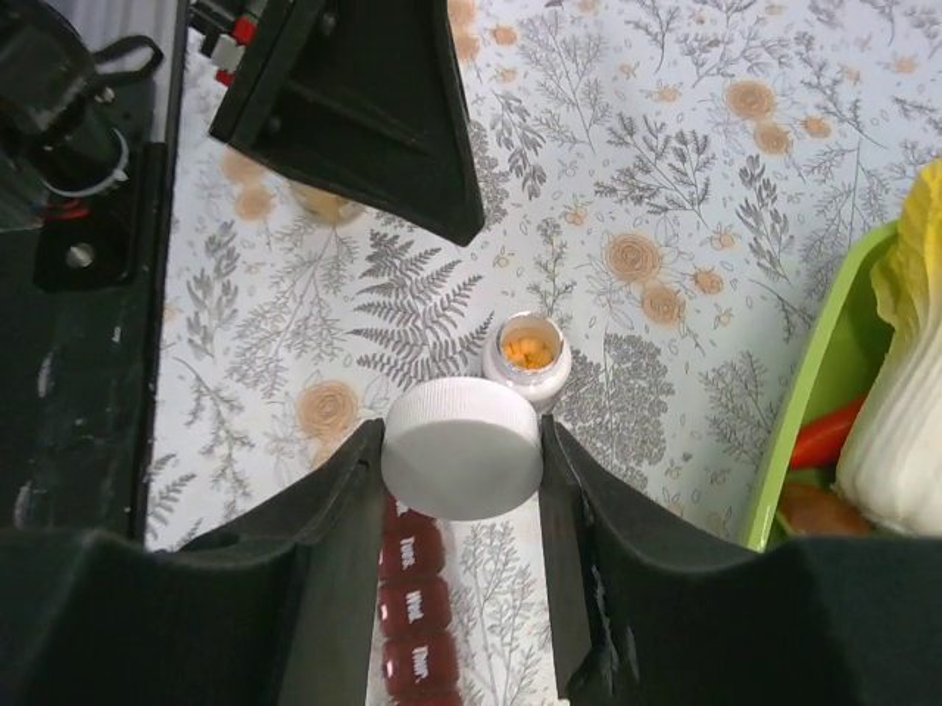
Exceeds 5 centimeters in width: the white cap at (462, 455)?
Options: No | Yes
No
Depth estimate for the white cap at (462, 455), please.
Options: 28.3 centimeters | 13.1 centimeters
13.1 centimeters
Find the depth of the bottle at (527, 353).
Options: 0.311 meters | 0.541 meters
0.311 meters
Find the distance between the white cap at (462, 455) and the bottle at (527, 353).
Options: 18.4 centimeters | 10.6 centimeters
18.4 centimeters
